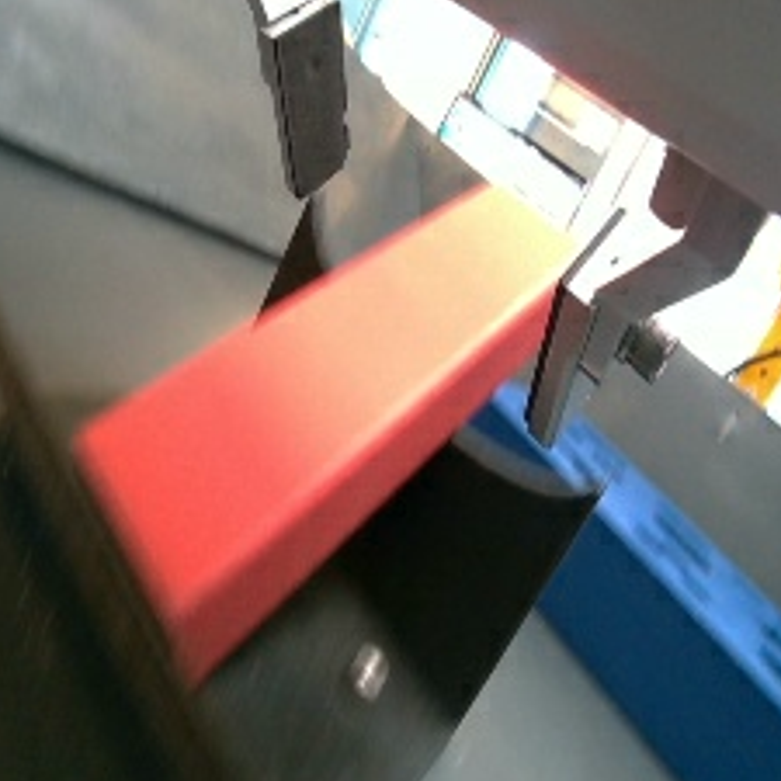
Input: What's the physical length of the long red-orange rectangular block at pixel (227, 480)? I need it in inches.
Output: 5.6 inches or so.
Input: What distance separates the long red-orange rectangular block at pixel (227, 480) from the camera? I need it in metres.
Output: It's 0.108 metres away.
